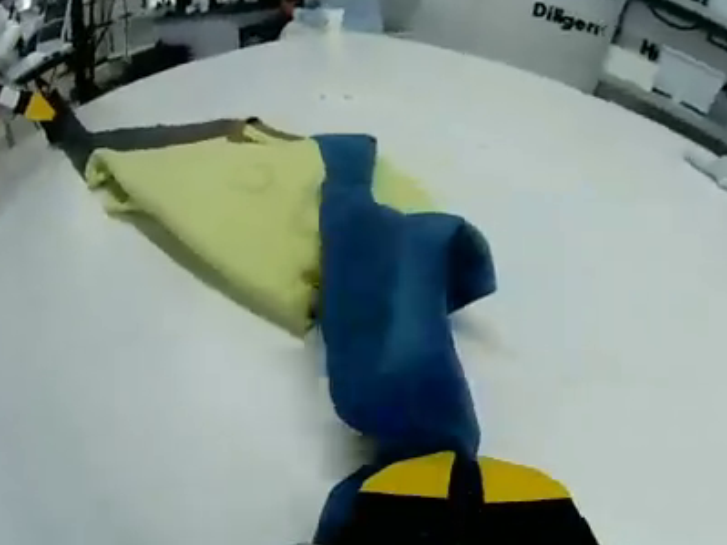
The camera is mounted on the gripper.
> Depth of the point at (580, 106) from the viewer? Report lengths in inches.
24.5 in
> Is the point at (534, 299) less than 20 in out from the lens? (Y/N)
Y
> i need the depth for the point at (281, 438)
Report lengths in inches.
6.5 in
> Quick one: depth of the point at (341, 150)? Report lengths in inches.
12.0 in
